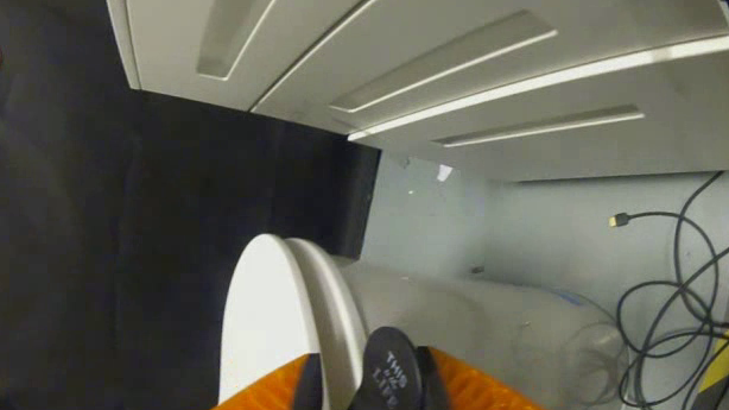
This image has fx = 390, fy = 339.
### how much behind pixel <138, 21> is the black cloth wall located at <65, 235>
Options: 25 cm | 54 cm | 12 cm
54 cm

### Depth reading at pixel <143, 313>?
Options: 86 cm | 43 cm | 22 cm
86 cm

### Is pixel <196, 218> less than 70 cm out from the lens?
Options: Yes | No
No

